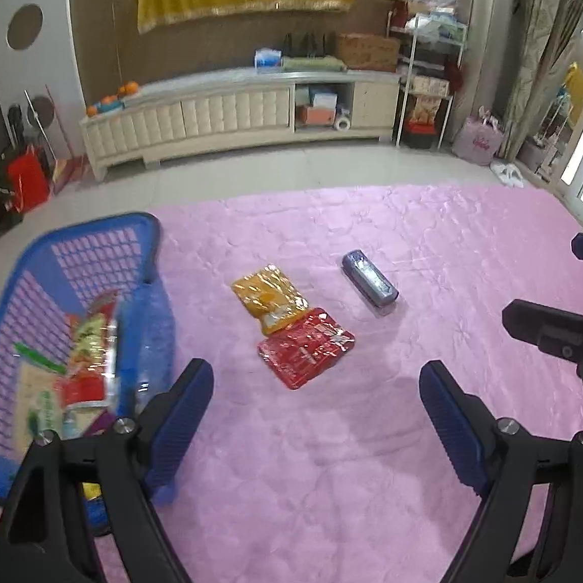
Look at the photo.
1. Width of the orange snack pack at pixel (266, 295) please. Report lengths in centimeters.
5.9
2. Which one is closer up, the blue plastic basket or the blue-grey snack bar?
blue plastic basket
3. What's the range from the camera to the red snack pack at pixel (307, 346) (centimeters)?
30.0
